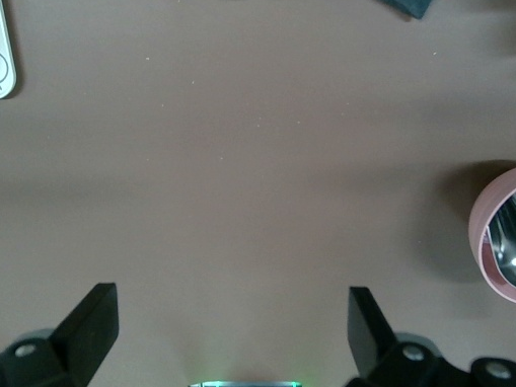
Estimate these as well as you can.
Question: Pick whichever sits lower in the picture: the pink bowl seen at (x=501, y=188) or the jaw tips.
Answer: The jaw tips are lower in the picture.

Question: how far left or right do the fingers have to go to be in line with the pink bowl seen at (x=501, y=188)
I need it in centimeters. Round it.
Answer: Probably 31 centimeters right.

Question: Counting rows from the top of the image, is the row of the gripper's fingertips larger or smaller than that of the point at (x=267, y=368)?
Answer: The row number is smaller for the gripper's fingertips.

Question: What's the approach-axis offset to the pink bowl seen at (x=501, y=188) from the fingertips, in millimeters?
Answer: That'd be 321 millimeters.

